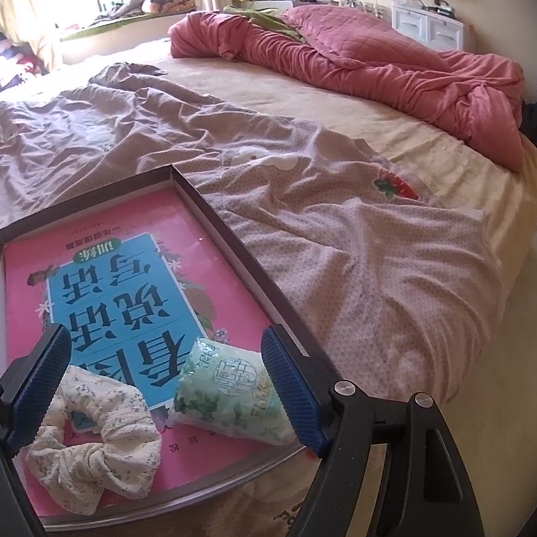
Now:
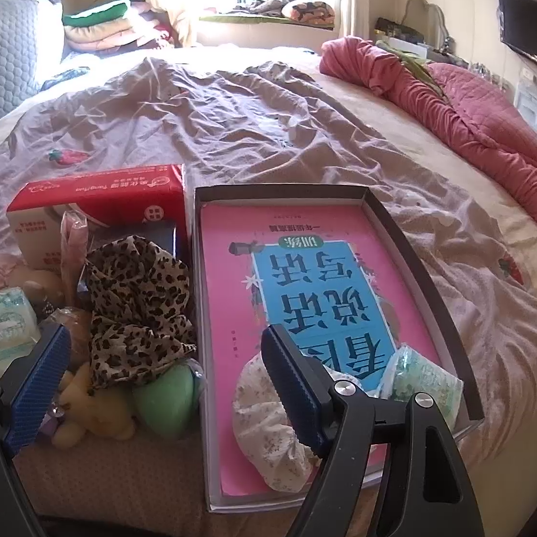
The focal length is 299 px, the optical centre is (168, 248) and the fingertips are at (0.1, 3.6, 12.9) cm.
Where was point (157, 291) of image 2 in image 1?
out of view
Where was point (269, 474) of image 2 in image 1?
[55, 497]
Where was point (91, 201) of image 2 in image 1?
out of view
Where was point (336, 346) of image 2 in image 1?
[127, 354]
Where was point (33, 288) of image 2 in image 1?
out of view
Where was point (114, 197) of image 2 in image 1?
out of view
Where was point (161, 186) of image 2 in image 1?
out of view
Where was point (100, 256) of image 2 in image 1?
out of view
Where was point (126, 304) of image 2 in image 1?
out of view
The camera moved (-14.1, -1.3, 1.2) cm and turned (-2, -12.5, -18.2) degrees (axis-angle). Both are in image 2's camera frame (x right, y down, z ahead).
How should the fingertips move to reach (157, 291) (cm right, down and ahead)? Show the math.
Match in image 1: out of view, so can't triangulate
Depth by eye ≈ 18.4 cm
Right of the camera = (x - centre x) * depth / focal length = (157 - 168) * 18.4 / 299 = -0.7 cm
Down from the camera = (y - centre y) * depth / focal length = (291 - 248) * 18.4 / 299 = 2.6 cm
From the fingertips = (right, down, depth) - fingertips = (-0.7, 2.6, 18.4) - (0.1, 3.6, 12.9) = (-0.8, -1.0, 5.5) cm
Is that point where the fingertips would close? no
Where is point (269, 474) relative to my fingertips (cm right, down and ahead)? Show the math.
Match in image 1: (55, 497)
Lens distortion: too large to triangulate
Depth by eye ≈ 13.1 cm
Right of the camera ≈ 6.0 cm
Down from the camera ≈ 13.4 cm
From the fingertips = (right, down, depth) - fingertips = (6.0, 13.4, 13.1) - (0.1, 3.6, 12.9) = (5.9, 9.8, 0.2) cm
Is that point where the fingertips would close? no
